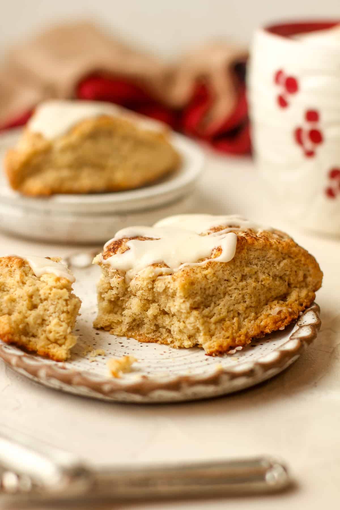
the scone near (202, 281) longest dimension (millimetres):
92
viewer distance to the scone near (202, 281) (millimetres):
396
